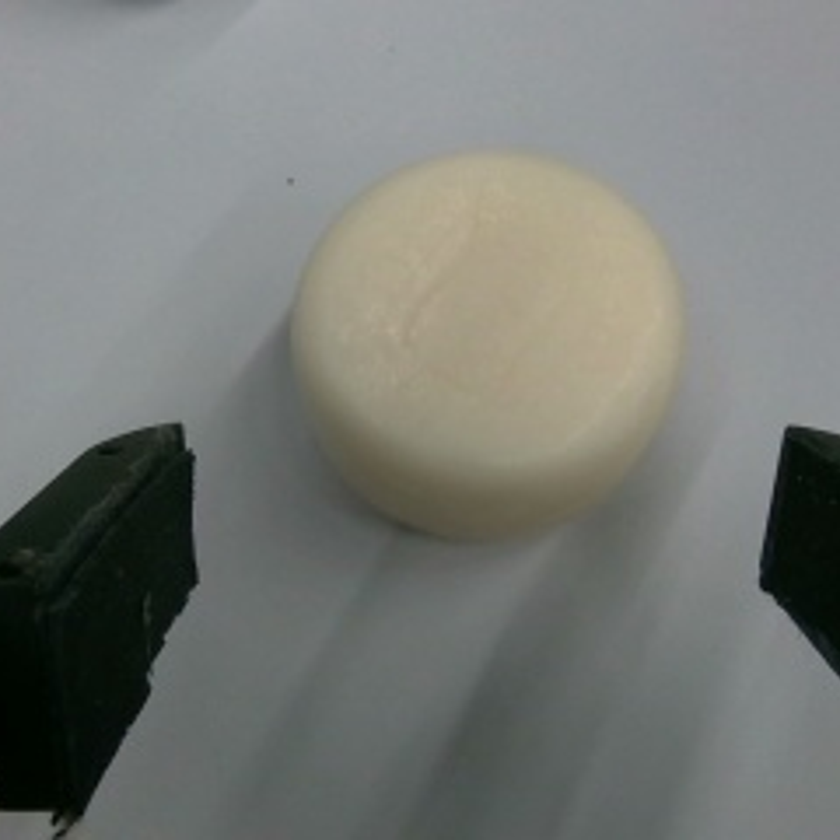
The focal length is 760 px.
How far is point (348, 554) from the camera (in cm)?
14.5
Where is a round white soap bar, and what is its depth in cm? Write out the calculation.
Position in the image: (488, 323)
Opposite edges: (295, 346), (680, 346)
Span in the image = 680 - 295 = 385 px
Physical span ≈ 6.0 cm
Distance from the camera = focal length · physical span / span in the image = 760 · 6.0 / 385 = 11.8 cm
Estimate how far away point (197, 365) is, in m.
0.16
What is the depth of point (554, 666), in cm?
13.7
